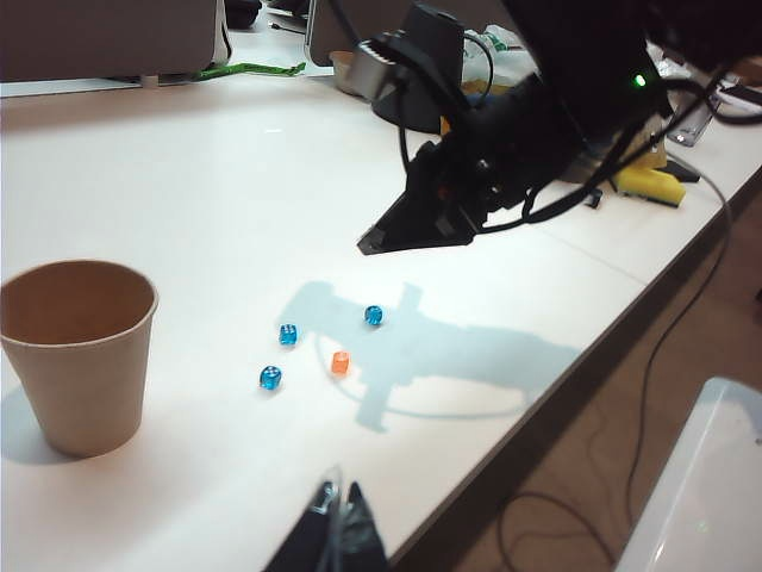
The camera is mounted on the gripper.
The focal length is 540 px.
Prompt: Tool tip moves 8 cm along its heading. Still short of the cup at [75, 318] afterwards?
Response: Yes.

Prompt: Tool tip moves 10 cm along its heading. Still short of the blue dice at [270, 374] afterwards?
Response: Yes.

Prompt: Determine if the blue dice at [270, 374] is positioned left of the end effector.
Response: Yes.

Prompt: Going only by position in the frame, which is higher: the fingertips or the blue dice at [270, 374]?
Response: The blue dice at [270, 374].

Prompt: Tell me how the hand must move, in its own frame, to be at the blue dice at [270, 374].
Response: 7.7 cm left; 15.6 cm down; 23.4 cm forward.

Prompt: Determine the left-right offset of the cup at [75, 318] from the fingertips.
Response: 17.3 cm left.

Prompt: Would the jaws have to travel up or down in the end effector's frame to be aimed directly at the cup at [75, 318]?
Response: Down.

